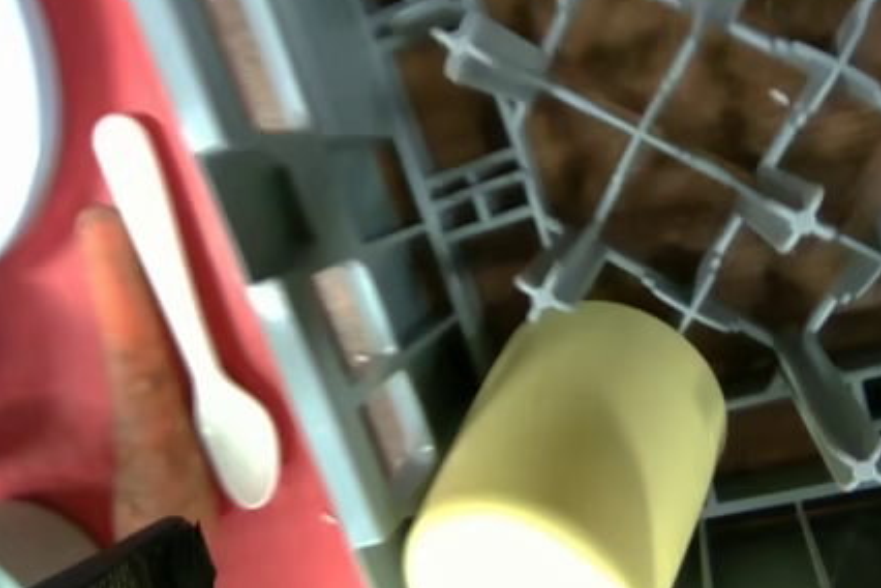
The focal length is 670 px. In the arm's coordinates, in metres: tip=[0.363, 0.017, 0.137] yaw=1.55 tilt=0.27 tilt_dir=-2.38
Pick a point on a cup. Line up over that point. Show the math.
Cup: at (567, 485)
Going straight down, the gripper lands at: (576, 382)
Error right in the picture: about 0.001 m
Error up in the picture: about -0.012 m
Picture right, in the arm's axes = (cos(yaw), sin(yaw)) = (cos(1.55), sin(1.55)) = (0.021, 1.000)
Picture up, in the arm's axes = (-sin(yaw), cos(yaw)) = (-1.000, 0.021)
Move = error right * picture right + error up * picture up = 0.001 * (0.021, 1.000) + (-0.012) * (-1.000, 0.021) = (0.012, 0.001) m
Target = tip + move = (0.363, 0.017) + (0.012, 0.001) = (0.375, 0.018) m
Length of the move = sqrt(0.012^2 + 0.001^2) = 0.012 m
Already lined up (within 0.02 m)? 0.012 < 0.02, so yes
